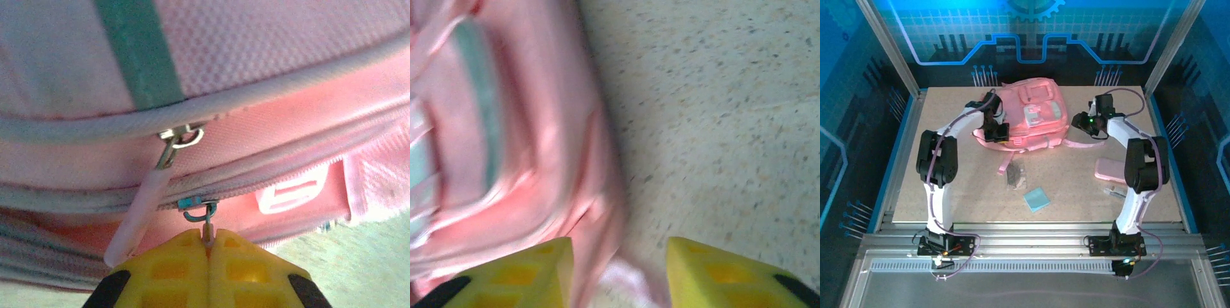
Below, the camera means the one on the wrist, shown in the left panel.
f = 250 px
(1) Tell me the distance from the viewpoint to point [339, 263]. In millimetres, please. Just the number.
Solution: 222
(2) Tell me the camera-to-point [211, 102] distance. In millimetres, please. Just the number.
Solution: 70
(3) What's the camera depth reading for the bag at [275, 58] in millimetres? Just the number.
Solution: 71
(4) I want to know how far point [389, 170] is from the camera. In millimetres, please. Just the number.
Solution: 131
